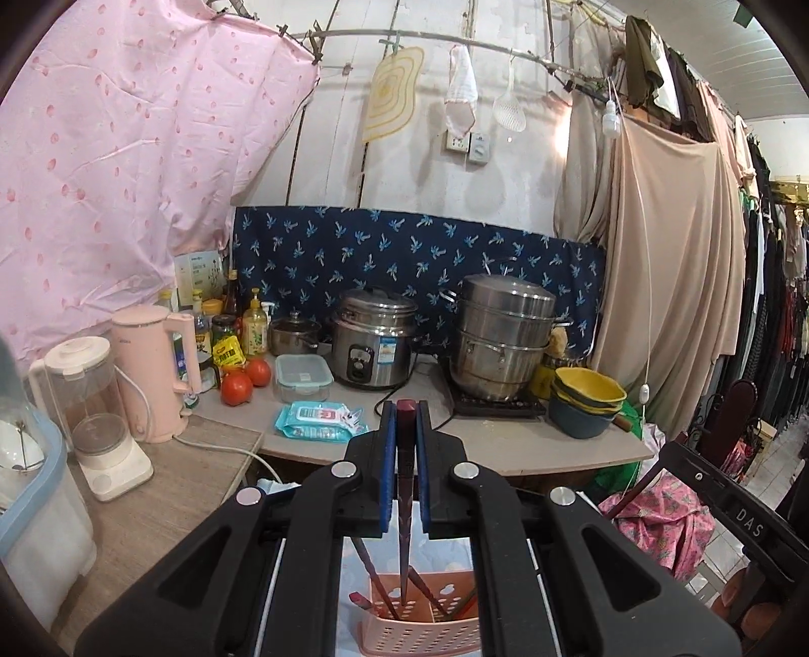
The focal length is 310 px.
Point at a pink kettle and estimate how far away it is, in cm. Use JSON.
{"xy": [152, 374], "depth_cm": 41.1}
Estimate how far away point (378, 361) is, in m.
0.836
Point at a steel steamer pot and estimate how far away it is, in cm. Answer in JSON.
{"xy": [498, 344], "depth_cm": 75.5}
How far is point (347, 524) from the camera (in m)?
0.065
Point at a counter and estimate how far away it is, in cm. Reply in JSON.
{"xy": [506, 445], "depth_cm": 69.3}
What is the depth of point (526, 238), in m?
1.043
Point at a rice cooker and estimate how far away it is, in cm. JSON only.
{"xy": [377, 344], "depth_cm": 82.4}
